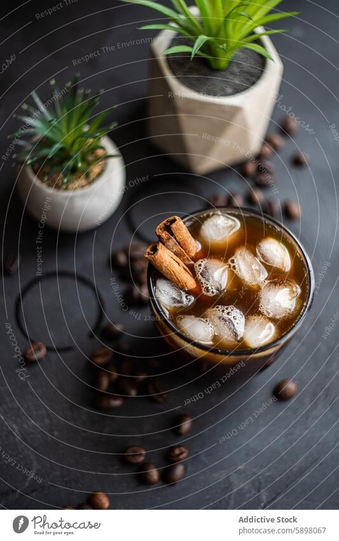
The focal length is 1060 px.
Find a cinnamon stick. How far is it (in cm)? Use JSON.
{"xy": [170, 266], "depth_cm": 52.1}
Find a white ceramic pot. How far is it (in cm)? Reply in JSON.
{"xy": [208, 115], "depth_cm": 58.0}
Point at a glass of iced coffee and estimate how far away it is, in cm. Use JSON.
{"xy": [228, 285], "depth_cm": 53.6}
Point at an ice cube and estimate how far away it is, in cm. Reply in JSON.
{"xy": [227, 322], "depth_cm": 52.7}
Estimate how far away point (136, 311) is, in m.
0.580
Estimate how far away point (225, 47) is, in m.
0.569
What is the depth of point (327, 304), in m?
0.585
